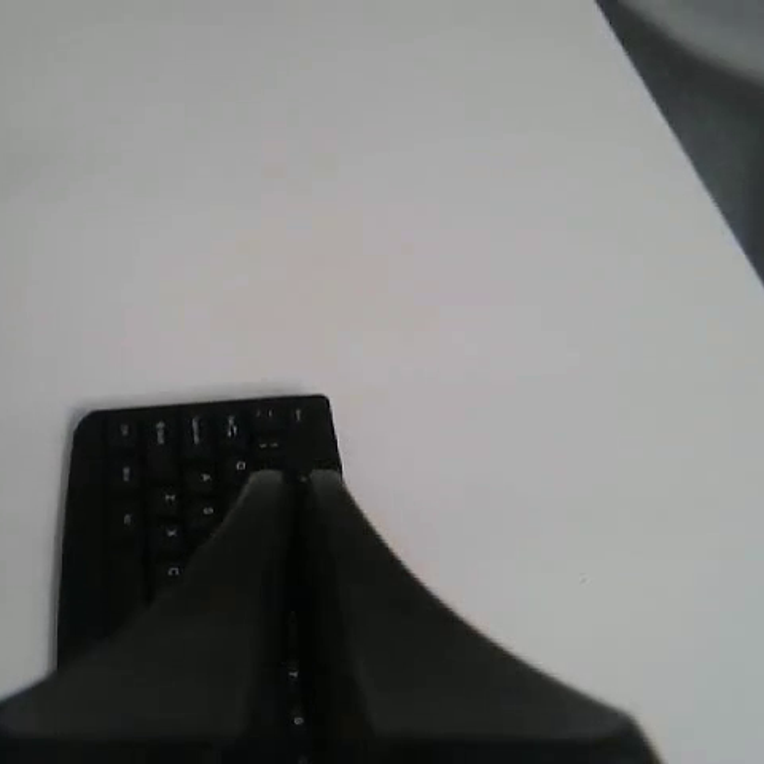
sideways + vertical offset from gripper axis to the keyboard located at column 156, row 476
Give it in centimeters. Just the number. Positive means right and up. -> (-6.5, -13.0)
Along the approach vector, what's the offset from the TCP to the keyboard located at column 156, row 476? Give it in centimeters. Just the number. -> 25.8
